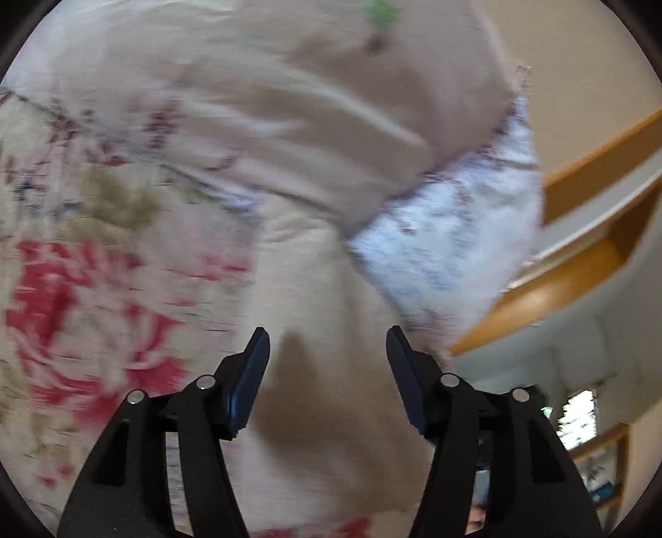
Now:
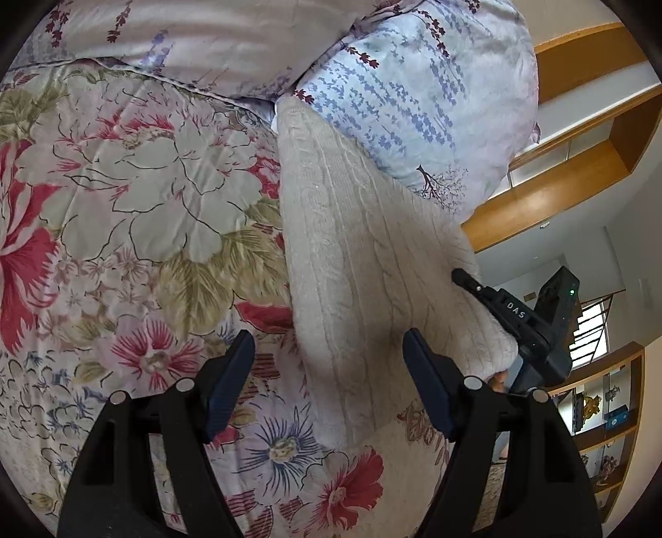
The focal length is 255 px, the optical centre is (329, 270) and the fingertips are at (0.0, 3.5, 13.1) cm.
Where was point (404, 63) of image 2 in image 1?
[433, 231]
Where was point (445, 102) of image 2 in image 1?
[459, 260]
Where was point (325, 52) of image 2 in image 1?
[374, 215]
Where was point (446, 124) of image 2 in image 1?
[456, 276]
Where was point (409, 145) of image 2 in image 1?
[425, 294]
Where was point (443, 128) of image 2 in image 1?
[453, 279]
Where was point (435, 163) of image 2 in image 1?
[441, 305]
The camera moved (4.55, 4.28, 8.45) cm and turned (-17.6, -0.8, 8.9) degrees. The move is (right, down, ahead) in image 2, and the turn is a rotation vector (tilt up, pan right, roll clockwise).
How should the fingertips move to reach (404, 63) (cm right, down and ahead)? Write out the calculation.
In image 1: (433, 231)
Lens distortion: too large to triangulate
Estimated depth: about 16.9 cm
Right of the camera: about 6.9 cm
Down from the camera: about -19.1 cm
From the fingertips = (right, down, depth) - fingertips = (6.9, -19.1, 16.9) - (0.0, 3.5, 13.1) = (6.9, -22.6, 3.8) cm
Between the fingers? no
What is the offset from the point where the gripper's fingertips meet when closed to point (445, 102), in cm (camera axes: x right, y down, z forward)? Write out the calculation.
In image 1: (459, 260)
Lens distortion: too large to triangulate
Estimated depth: about 20.9 cm
Right of the camera: about 12.5 cm
Down from the camera: about -18.0 cm
From the fingertips = (right, down, depth) - fingertips = (12.5, -18.0, 20.9) - (0.0, 3.5, 13.1) = (12.5, -21.5, 7.8) cm
Between the fingers? no
